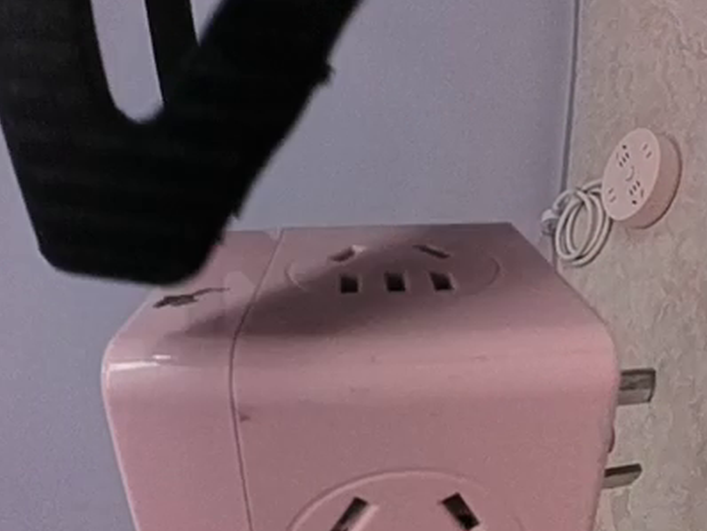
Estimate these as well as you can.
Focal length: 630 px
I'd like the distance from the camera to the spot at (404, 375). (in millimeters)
About 64 mm
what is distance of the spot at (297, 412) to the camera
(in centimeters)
About 6 cm
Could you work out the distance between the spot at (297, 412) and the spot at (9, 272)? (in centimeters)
About 68 cm
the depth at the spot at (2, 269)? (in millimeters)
About 632 mm
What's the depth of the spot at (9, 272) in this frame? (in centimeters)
About 63 cm
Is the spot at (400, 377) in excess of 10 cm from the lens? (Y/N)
N
